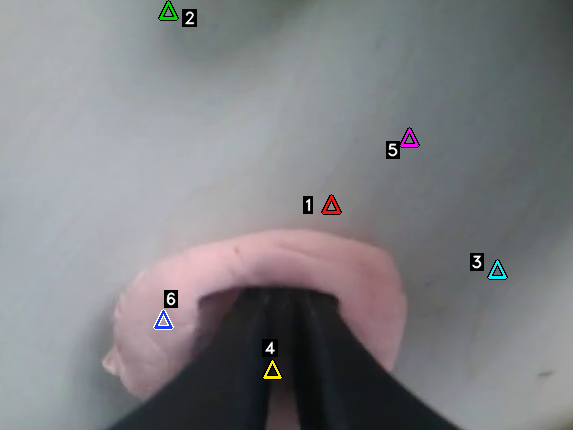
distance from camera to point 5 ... 113 mm
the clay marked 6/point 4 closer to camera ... point 4
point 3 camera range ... 124 mm
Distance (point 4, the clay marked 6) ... 38 mm
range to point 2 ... 100 mm
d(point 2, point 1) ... 54 mm
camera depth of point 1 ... 115 mm
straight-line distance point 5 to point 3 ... 40 mm
